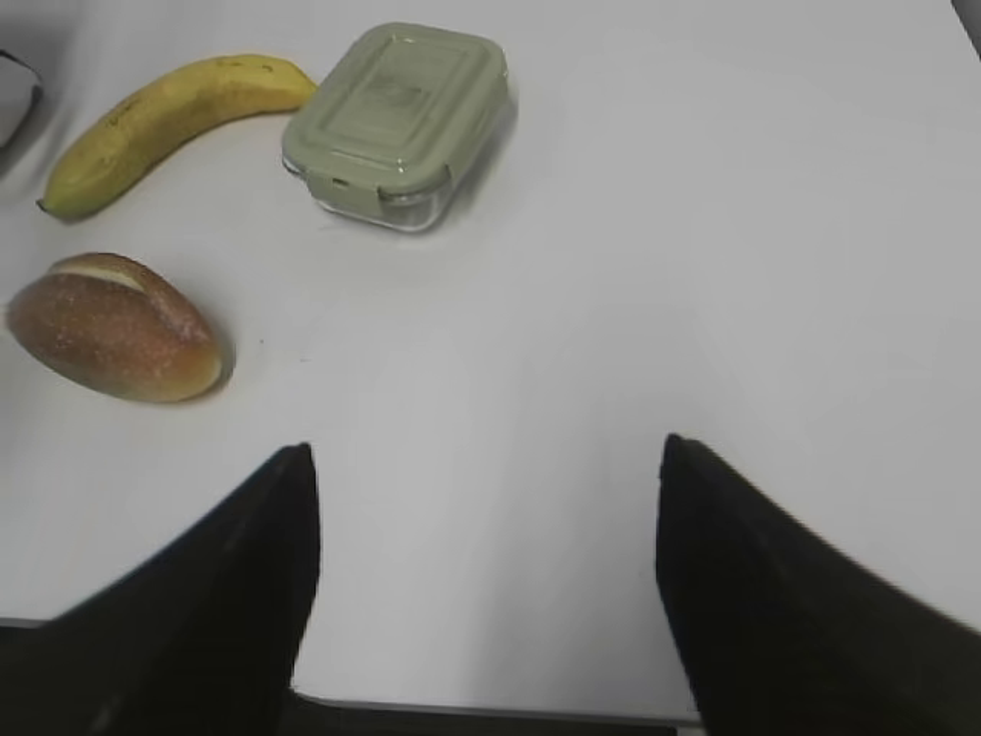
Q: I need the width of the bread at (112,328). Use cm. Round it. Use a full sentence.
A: The estimated width of the bread at (112,328) is 7 cm.
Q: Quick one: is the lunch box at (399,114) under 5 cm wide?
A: no
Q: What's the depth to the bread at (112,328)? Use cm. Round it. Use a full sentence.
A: From the lens, the bread at (112,328) is about 36 cm away.
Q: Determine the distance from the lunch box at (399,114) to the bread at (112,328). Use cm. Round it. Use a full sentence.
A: The real-world distance between the lunch box at (399,114) and the bread at (112,328) is approximately 19 cm.
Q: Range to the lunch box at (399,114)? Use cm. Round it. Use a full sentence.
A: The lunch box at (399,114) lies at roughly 44 cm from the camera.
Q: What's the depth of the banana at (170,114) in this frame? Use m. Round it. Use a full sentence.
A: In camera coordinates, the banana at (170,114) has a depth of 0.50 m.
